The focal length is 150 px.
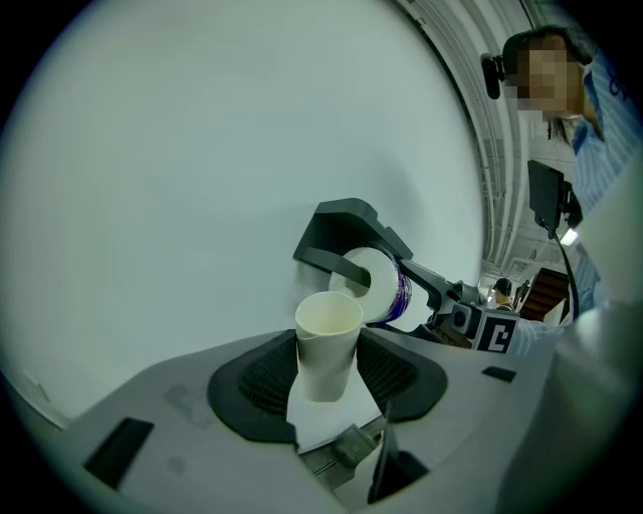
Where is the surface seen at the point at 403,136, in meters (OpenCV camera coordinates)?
(0.208, -0.315, 0.309)

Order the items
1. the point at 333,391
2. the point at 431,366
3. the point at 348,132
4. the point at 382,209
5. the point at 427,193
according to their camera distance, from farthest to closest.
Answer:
1. the point at 427,193
2. the point at 382,209
3. the point at 348,132
4. the point at 333,391
5. the point at 431,366

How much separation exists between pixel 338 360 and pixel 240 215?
7.59 inches

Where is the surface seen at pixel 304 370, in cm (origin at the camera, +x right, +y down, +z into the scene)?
(-1.4, 8.2, 9.2)

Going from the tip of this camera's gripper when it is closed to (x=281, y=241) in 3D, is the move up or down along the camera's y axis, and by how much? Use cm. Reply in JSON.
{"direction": "up", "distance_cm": 7.5}

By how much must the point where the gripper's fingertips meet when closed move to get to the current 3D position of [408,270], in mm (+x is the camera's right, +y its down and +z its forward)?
(114, -33, 92)

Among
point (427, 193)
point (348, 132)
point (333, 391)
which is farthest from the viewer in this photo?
point (427, 193)

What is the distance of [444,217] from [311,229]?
0.61 meters

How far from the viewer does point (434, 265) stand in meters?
0.55

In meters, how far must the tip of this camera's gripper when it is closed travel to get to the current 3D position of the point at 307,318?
0.03

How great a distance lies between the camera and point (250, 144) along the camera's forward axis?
0.16 m

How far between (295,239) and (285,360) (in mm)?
175

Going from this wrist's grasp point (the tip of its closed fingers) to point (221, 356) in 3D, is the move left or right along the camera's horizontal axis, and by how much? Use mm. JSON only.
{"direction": "left", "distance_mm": 51}

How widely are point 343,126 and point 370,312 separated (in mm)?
309

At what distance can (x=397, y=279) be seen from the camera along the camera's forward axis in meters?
0.18

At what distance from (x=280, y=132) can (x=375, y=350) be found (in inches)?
10.52

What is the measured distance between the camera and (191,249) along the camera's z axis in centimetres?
15.5

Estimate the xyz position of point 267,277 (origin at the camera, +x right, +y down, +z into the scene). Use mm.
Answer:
(-84, 32, 216)

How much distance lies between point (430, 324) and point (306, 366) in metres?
0.21

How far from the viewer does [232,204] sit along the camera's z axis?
0.17 m

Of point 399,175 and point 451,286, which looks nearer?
point 451,286

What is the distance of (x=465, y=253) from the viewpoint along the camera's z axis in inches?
34.05

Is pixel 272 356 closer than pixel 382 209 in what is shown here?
Yes

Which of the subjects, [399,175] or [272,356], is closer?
[272,356]

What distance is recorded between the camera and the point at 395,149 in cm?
30.0

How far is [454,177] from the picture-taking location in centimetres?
55.9

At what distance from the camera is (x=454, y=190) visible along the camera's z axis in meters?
0.57
